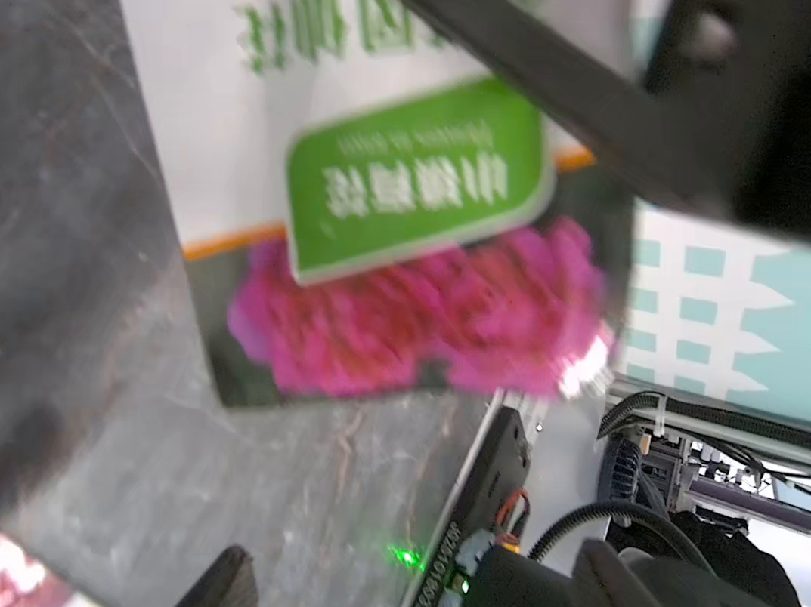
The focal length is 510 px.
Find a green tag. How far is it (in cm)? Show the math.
Position in the image: (432, 171)
Opposite edges: (289, 213), (543, 141)
Apparent size = √((543 − 289)² + (213 − 141)²) = 264 px
Real size ≈ 5.5 cm
Distance from the camera = focal length × real size / apparent size = 510 × 5.5 / 264 = 10.6 cm
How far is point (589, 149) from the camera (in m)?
0.096
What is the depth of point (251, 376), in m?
0.116
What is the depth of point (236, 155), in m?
0.107
